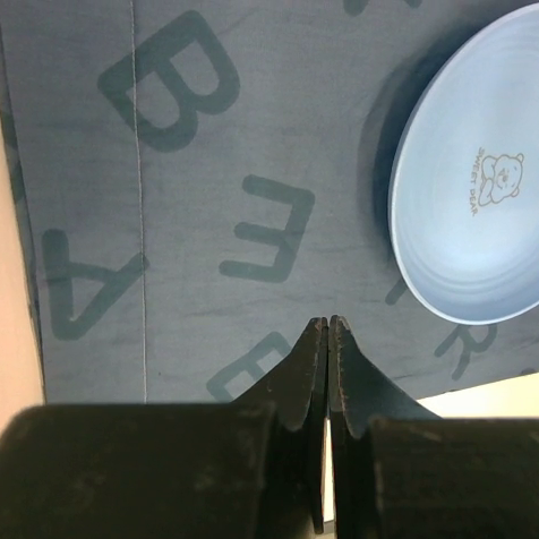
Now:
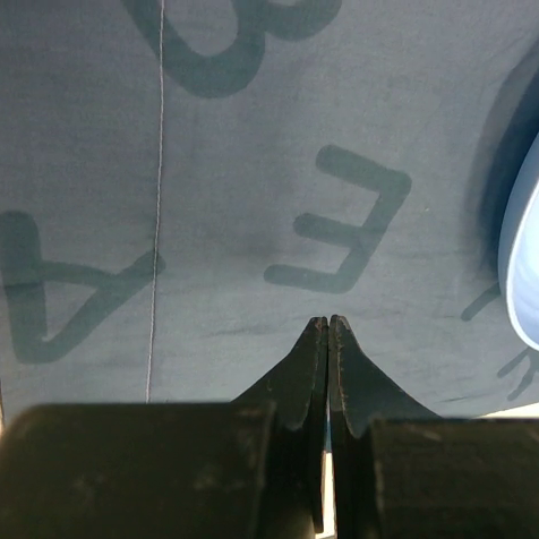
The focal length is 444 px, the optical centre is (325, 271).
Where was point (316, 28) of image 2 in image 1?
[227, 105]
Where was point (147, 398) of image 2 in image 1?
[144, 369]
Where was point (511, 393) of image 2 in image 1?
[453, 372]
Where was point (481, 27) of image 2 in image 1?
[337, 92]
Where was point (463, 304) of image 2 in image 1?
[383, 289]
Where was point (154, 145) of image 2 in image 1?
[136, 183]
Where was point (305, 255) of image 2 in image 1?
[246, 253]
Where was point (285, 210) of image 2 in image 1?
[227, 220]
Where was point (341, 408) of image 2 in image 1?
on the gripper
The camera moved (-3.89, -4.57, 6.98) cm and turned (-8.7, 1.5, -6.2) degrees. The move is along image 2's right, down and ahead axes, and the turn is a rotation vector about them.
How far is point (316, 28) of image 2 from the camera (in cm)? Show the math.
In image 1: (227, 105)
Lens distortion: small
Without the rotation = (227, 105) rotated by (8.7, -1.5, 6.2) degrees = (231, 10)
Disparity in x = 231 − 316 = -85 px
Pixels from centre = 231 − 325 = -94 px
Depth = (focal length × move right − pixels from centre × move ahead) / disparity = (444 × (-3.89) − (-94) × 6.98) / (-85) = (-1727.16 − (-656.12)) / (-85) = -1071.04 / (-85) = 12.6 cm
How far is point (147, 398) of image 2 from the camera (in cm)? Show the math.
In image 1: (144, 369)
Lens distortion: small
Without the rotation = (144, 369) rotated by (8.7, -1.5, 6.2) degrees = (128, 280)
Disparity in y = 280 − 398 = -118 px
Pixels from centre = 280 − 271 = 9 px
Depth = (focal length × move down − pixels from centre × move ahead) / disparity = (444 × (-4.57) − 9 × 6.98) / (-118) = (-2029.08 − 62.82) / (-118) = -2091.9 / (-118) = 17.7 cm
